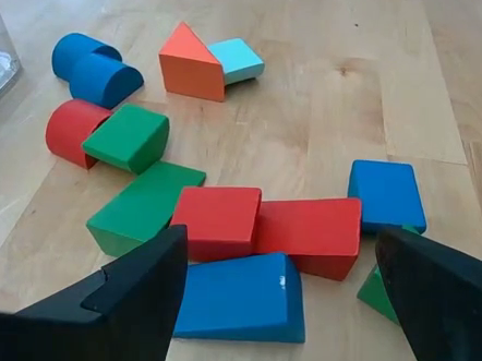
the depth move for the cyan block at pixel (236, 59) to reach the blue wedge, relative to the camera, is closer
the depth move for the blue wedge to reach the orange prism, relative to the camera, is farther
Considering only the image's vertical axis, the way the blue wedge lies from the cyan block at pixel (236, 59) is down.
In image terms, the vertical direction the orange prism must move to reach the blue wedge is down.
